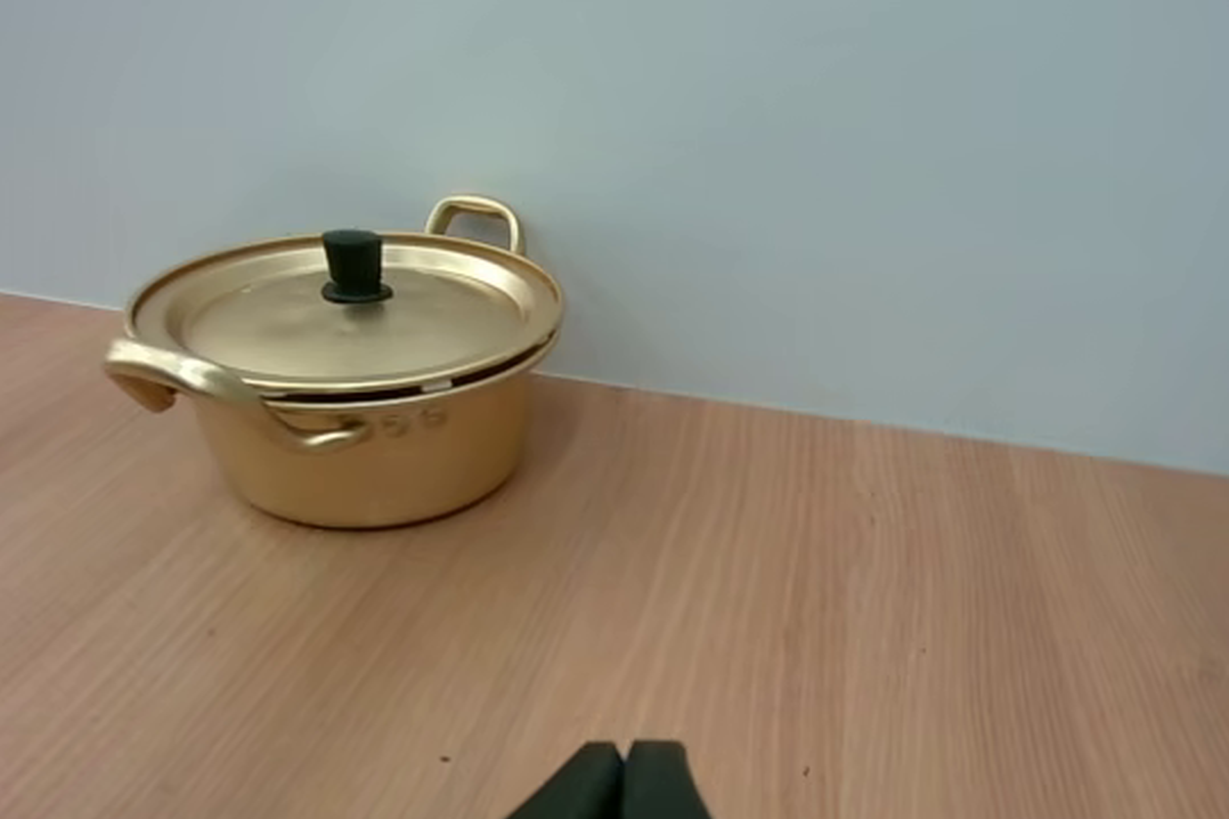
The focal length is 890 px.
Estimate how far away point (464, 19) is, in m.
0.397
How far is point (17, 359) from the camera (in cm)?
45.2
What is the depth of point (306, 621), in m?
0.315
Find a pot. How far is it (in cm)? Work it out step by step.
Position in the image: (350, 425)
Opposite edges: (195, 416), (559, 331)
Size in the image = √((559 - 195)² + (416 - 331)²) = 374 px
Physical size ≈ 13.9 cm
Depth = focal length · physical size / size in the image = 890 · 13.9 / 374 = 33.1 cm
